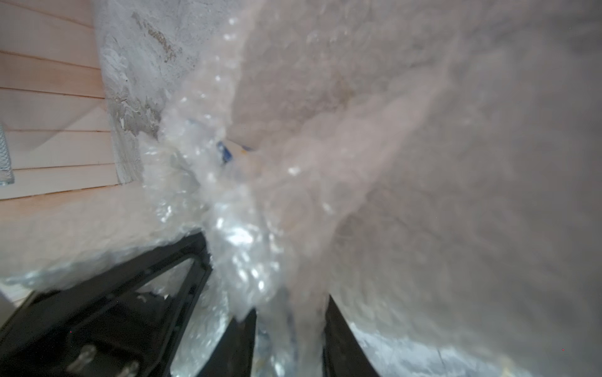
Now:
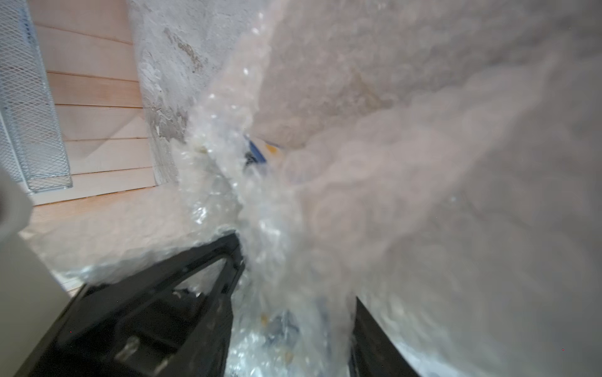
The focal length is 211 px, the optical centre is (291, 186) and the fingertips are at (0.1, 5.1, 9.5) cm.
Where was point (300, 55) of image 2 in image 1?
[279, 58]
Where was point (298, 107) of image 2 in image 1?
[277, 107]
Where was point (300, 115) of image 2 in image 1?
[279, 115]
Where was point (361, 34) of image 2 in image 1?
[341, 40]
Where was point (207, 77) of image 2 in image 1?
[180, 68]
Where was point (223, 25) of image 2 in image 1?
[200, 14]
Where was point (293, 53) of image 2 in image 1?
[272, 55]
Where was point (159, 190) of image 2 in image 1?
[122, 189]
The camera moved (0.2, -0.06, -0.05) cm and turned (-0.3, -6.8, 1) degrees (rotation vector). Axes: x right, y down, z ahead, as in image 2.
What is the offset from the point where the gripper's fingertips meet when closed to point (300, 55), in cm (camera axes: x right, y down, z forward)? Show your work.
Same point in image 1: (279, 58)
Lens distortion: small
With the camera's turn undone = (279, 58) rotated by (0.3, 6.8, -1) degrees = (302, 57)
Shift in x = 302 - 300 = 2 px, too small to triangulate
Depth ≈ 12.3 cm
Right of the camera ≈ 0.6 cm
Down from the camera ≈ -7.1 cm
Offset = (right, down, depth) - fingertips = (0.6, -7.1, 12.3) - (0.1, 5.1, 9.5) = (0.5, -12.2, 2.8) cm
Between the fingers? no
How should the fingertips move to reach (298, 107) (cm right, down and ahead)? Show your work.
Same point in image 1: (277, 107)
Lens distortion: small
With the camera's turn undone = (277, 107) rotated by (0.3, 6.8, -1) degrees = (301, 106)
Shift in x = 301 - 298 = 3 px, too small to triangulate
Depth ≈ 13.1 cm
Right of the camera ≈ 0.5 cm
Down from the camera ≈ -4.5 cm
Offset = (right, down, depth) - fingertips = (0.5, -4.5, 13.1) - (0.1, 5.1, 9.5) = (0.4, -9.6, 3.6) cm
Between the fingers? no
